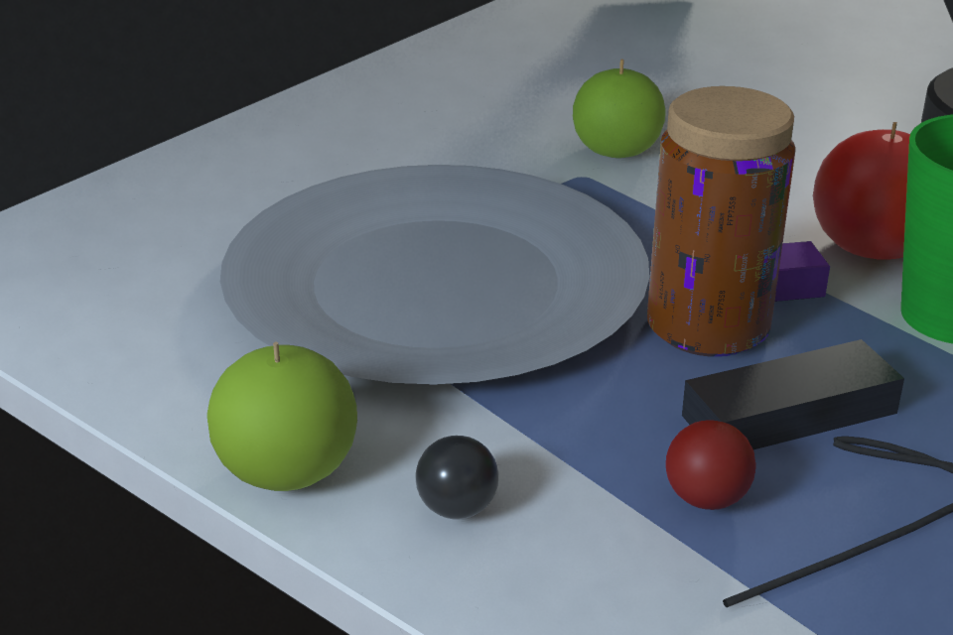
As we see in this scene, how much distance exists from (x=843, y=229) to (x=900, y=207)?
0.123 feet

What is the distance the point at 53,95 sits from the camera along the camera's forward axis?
3.033 ft

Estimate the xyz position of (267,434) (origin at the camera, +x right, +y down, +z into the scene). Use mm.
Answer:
(-97, 54, 641)

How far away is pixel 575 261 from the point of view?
0.85m

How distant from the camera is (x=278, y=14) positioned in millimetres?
1059

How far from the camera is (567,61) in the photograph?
114.3 cm

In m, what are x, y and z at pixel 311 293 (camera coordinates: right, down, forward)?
(-0.099, -0.015, 0.828)

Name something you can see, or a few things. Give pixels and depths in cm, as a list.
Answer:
- block (797, 394): 71.1 cm
- ball (457, 477): 64.0 cm

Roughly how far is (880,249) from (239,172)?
437 mm

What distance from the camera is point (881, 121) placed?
104.4 centimetres

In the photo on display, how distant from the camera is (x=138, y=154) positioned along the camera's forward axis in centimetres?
99.7

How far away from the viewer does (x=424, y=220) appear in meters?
0.90

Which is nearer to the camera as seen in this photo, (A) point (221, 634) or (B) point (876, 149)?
(B) point (876, 149)

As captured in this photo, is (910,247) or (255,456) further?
(910,247)

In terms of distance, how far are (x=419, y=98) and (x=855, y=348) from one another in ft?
1.50

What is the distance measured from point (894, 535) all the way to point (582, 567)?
149 mm

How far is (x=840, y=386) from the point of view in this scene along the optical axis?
2.350 ft
